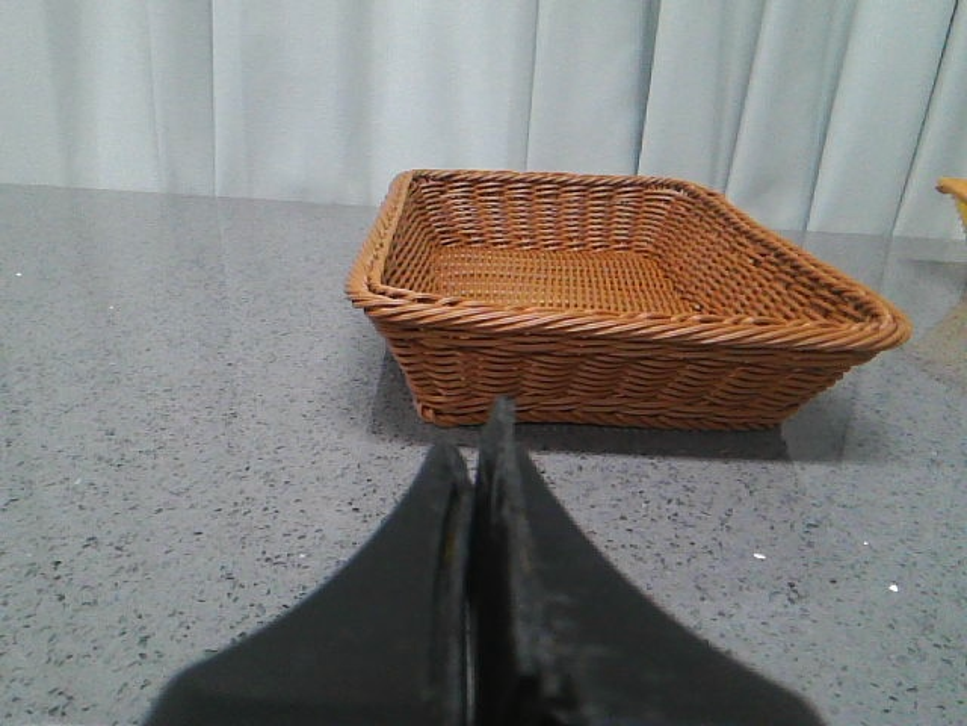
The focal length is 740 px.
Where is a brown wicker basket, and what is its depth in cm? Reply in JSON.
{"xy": [620, 324], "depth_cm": 28.8}
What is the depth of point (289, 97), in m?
0.726
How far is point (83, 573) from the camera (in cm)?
23.6
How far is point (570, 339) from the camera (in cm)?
29.0
